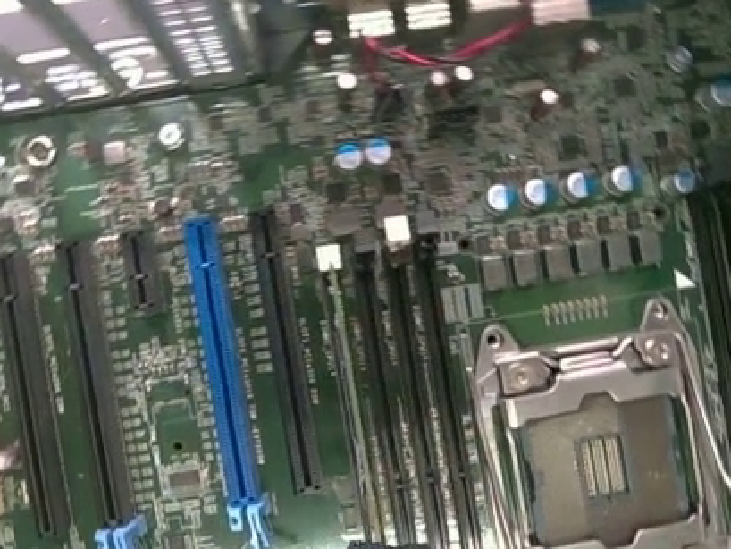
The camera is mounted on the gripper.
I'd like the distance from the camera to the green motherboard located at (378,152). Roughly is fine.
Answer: ~22 centimetres.
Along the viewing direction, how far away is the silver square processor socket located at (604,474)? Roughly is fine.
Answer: ~23 centimetres.
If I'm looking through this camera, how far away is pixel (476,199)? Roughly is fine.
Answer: ~23 centimetres.
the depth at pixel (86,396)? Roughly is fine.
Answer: ~22 centimetres.
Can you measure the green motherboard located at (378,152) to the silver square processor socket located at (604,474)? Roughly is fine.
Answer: ~13 centimetres.
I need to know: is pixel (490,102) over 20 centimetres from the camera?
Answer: Yes.
